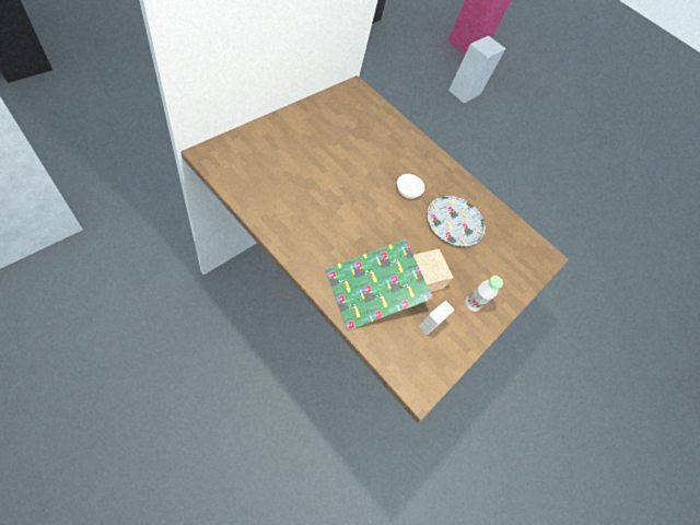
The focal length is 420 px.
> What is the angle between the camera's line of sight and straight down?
32°
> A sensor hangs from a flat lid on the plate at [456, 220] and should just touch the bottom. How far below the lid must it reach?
14 millimeters
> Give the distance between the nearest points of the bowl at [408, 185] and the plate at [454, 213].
40 millimeters
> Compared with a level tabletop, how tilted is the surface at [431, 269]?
0°
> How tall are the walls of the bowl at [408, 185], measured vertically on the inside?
27 millimeters
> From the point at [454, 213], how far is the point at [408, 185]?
161 millimeters
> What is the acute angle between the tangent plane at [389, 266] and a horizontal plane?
19°
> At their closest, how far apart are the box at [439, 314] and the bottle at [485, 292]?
89 millimeters
